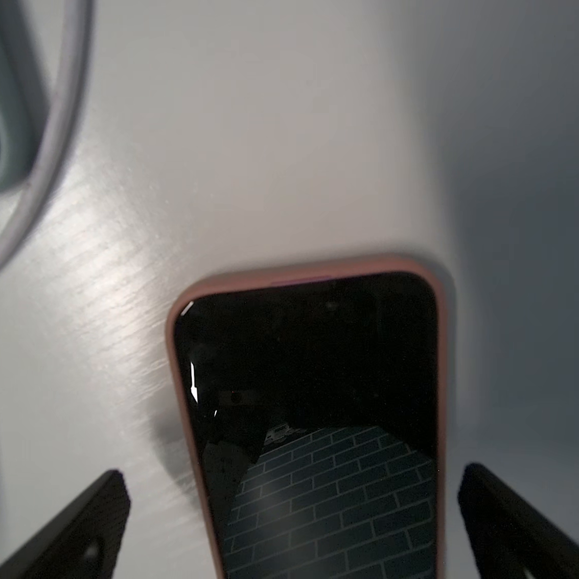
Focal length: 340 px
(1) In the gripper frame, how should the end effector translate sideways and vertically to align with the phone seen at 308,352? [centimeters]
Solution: Move 0.6 centimeters to the right and 2.8 centimeters up.
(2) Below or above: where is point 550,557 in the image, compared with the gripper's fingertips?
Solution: Point 550,557 appears below the gripper's fingertips in the image.
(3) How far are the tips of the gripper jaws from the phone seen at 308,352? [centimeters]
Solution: 3.3 centimeters, roughly.
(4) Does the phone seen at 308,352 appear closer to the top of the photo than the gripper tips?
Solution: Yes.
